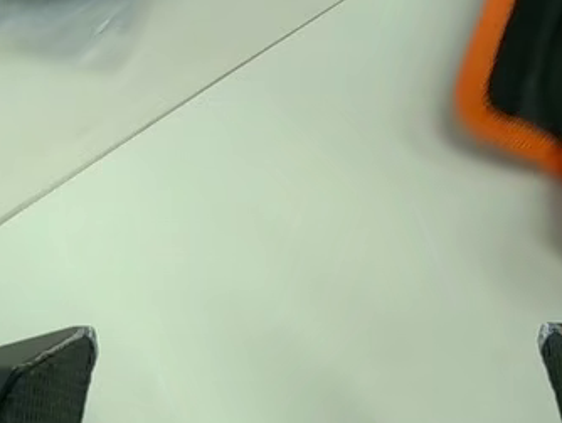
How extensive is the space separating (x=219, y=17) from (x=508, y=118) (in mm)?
133

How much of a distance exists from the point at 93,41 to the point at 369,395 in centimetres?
19.7

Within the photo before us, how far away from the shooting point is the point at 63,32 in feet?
0.935

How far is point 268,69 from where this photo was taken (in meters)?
0.265

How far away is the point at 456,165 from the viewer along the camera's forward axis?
221 millimetres

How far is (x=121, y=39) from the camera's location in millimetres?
289

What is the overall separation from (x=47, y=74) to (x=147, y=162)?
76mm

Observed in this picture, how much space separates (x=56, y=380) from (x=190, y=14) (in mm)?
240

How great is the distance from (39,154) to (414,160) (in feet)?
0.456

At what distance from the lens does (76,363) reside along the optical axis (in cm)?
9.1

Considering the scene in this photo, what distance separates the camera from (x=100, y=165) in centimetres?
24.2

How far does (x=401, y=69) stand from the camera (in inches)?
10.02

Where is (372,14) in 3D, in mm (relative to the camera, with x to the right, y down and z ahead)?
(37, -79, 278)

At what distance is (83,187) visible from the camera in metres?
0.236

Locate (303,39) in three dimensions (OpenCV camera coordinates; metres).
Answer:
(0.009, -0.069, 0.275)

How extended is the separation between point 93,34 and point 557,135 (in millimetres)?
189

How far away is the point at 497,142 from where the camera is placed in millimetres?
221

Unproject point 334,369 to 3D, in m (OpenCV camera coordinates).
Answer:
(0.015, 0.044, 0.179)
